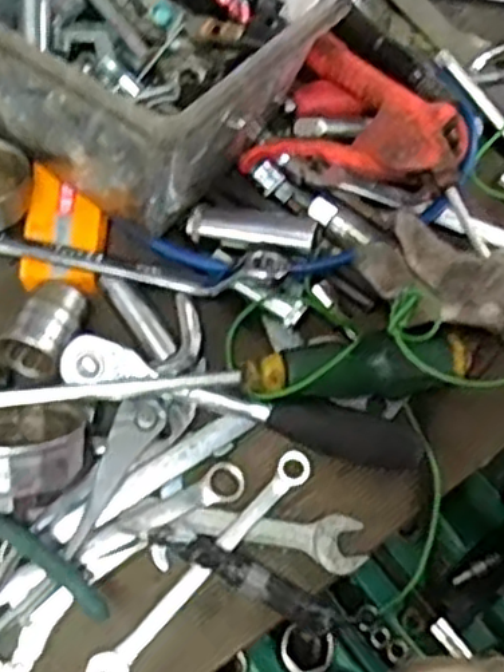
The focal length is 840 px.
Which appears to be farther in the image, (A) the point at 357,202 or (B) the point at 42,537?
(A) the point at 357,202

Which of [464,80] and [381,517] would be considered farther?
[464,80]

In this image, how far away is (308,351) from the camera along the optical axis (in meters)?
0.451

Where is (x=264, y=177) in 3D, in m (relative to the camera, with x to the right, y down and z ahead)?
(0.008, -0.096, 0.504)

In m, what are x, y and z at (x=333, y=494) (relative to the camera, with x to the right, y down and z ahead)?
(0.044, 0.086, 0.463)

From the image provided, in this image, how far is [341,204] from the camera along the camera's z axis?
0.499 metres

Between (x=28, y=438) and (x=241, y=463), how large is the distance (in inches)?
4.59

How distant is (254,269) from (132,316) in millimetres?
77

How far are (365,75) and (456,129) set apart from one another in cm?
6.3

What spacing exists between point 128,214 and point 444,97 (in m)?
0.203

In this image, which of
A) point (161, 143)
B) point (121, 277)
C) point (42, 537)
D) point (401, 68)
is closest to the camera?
point (161, 143)

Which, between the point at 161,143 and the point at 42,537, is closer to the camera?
the point at 161,143

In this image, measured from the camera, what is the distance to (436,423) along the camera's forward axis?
1.573 feet

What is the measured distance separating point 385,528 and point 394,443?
0.045m

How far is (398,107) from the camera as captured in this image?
0.486m

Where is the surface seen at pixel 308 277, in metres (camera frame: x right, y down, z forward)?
(0.033, -0.034, 0.492)

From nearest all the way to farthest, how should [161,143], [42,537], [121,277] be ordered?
[161,143] → [42,537] → [121,277]

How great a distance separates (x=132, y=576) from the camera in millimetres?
447

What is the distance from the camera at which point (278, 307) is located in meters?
0.485

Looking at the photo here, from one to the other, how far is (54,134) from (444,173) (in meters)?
0.218

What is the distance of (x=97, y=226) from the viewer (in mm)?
490

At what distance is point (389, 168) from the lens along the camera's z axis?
479mm

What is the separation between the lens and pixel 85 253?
18.81 inches
